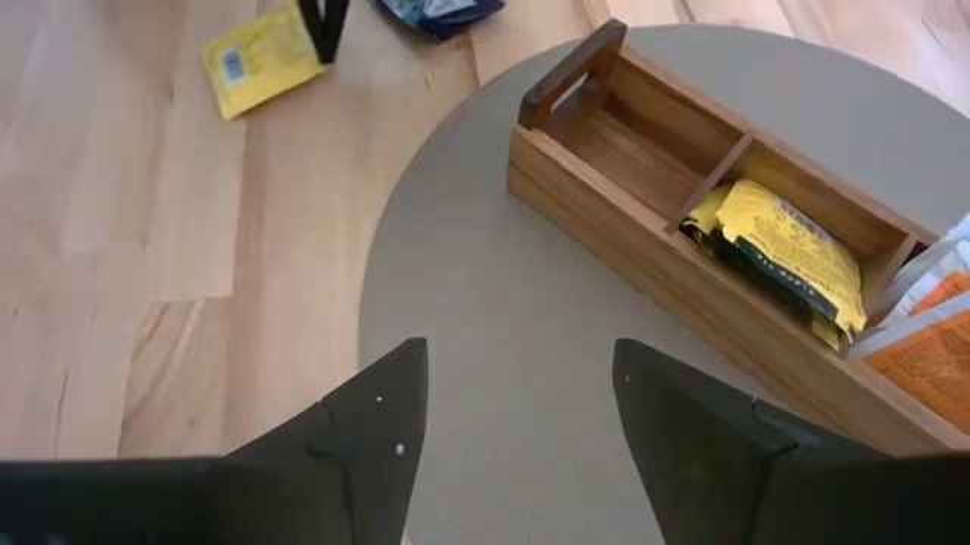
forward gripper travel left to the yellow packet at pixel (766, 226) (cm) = 10
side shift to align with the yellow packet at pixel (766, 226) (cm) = right by 10
